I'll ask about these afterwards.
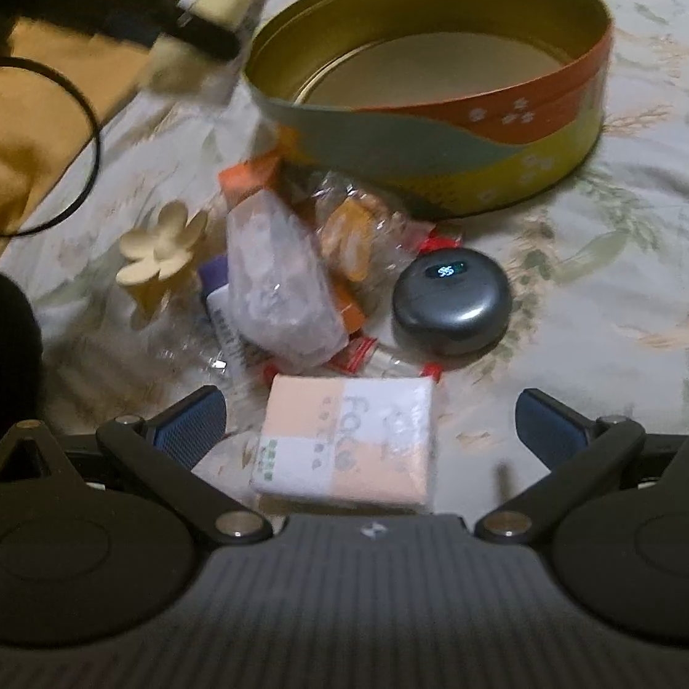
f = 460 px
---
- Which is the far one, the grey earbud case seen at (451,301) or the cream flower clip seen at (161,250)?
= cream flower clip
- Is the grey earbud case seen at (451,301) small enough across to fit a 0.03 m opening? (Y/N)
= N.
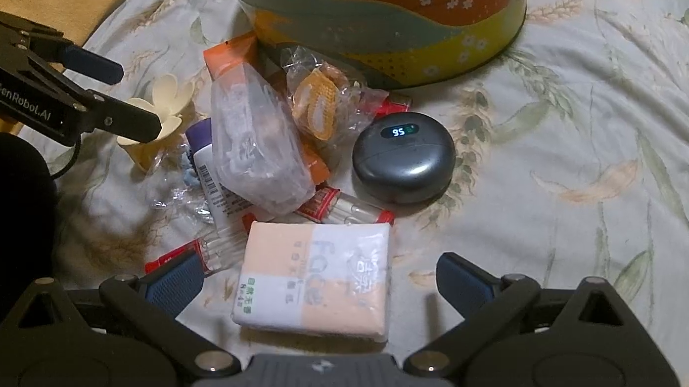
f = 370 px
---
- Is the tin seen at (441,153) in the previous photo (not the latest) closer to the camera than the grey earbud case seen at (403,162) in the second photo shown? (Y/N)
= N.
